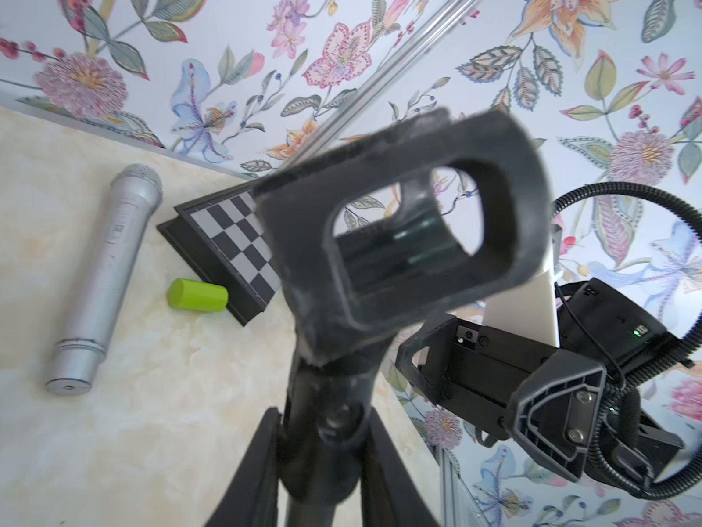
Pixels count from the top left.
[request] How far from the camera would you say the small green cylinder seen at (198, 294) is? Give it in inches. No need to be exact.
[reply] About 12 in.
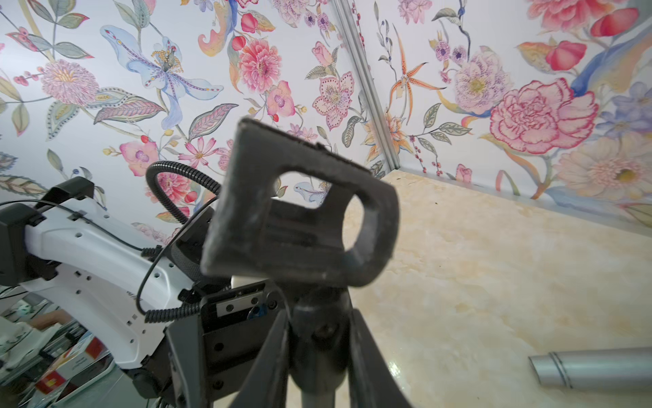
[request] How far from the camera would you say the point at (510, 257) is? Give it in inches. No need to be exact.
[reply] About 16 in.
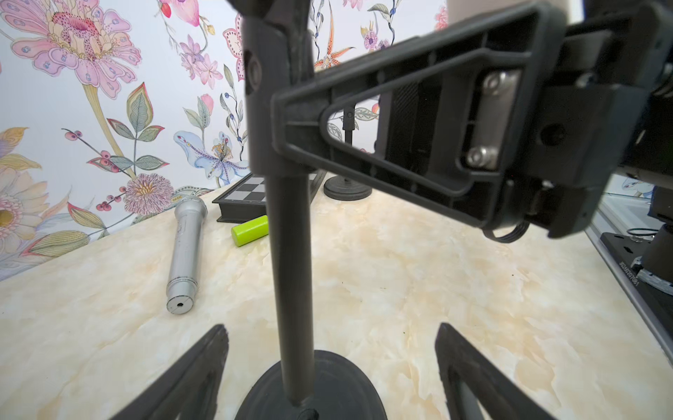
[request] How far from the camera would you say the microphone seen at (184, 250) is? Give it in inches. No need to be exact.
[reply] About 12 in.
